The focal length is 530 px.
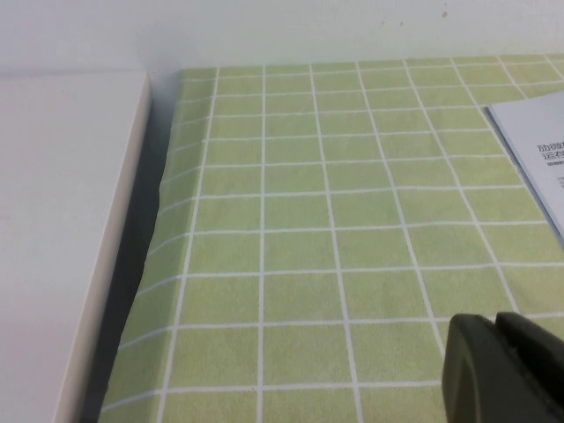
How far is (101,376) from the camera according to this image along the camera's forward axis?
33.4 cm

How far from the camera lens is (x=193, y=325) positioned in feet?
1.008

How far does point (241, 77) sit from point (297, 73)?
2.32 inches

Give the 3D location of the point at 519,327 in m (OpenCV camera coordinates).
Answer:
(0.045, 0.021, 0.101)

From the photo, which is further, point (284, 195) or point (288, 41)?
point (288, 41)

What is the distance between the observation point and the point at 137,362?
29.3cm

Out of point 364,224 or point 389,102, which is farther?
point 389,102

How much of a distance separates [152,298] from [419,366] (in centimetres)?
16.1

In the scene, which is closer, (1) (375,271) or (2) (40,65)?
(1) (375,271)

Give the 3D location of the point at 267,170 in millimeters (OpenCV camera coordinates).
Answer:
(-9, -38, 423)

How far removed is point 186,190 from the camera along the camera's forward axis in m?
0.407

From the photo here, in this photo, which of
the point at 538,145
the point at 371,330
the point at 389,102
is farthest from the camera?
the point at 389,102

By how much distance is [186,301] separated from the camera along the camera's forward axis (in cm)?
32.1

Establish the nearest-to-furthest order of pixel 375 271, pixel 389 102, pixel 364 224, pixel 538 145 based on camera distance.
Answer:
pixel 375 271, pixel 364 224, pixel 538 145, pixel 389 102

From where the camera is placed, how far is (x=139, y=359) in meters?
0.294

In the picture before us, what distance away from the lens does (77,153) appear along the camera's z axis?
1.506ft

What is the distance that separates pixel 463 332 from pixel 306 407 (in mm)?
182

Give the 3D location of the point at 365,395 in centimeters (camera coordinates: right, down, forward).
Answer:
(4.4, 8.9, 27.0)

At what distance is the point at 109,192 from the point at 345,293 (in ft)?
0.677

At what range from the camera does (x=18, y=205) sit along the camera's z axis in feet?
1.330

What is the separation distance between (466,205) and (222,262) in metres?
0.178

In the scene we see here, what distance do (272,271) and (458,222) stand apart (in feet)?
0.442

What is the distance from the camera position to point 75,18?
538 mm
